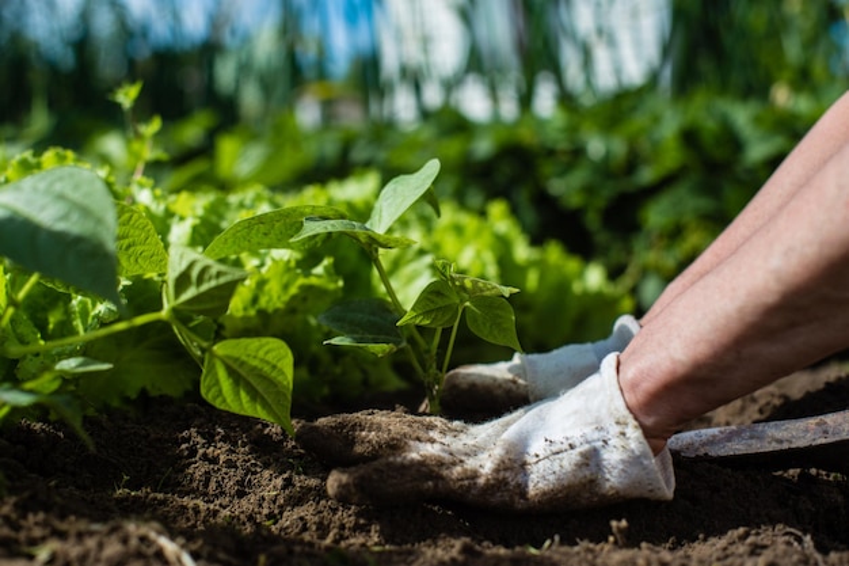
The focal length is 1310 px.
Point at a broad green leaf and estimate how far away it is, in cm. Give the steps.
Pixel: (266, 230)
Endpoints: (204, 251), (342, 211)
Apparent span = sqrt((342 - 204)^2 + (251 - 211)^2) = 144 px
Physical span ≈ 8.9 cm
Depth = focal length * physical span / apparent span = 1310 * 8.9 / 144 = 81.0 cm
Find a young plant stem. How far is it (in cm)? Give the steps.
Pixel: (418, 342)
Endpoints: (374, 249), (438, 411)
Apparent span = sqrt((438 - 374)^2 + (411 - 249)^2) = 174 px
Physical span ≈ 11.8 cm
Depth = focal length * physical span / apparent span = 1310 * 11.8 / 174 = 88.8 cm
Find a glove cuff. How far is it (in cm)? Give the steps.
Pixel: (634, 449)
Endpoints: (604, 359), (651, 498)
Apparent span = sqrt((651 - 604)^2 + (498 - 359)^2) = 147 px
Physical span ≈ 8.7 cm
Depth = focal length * physical span / apparent span = 1310 * 8.7 / 147 = 77.5 cm
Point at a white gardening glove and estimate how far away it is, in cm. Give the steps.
Pixel: (497, 454)
Endpoints: (301, 445), (667, 451)
Apparent span = sqrt((667 - 301)^2 + (451 - 445)^2) = 366 px
Physical span ≈ 22.0 cm
Depth = focal length * physical span / apparent span = 1310 * 22.0 / 366 = 78.7 cm
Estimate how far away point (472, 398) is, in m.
0.960
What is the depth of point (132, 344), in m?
0.900
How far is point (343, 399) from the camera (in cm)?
105.9
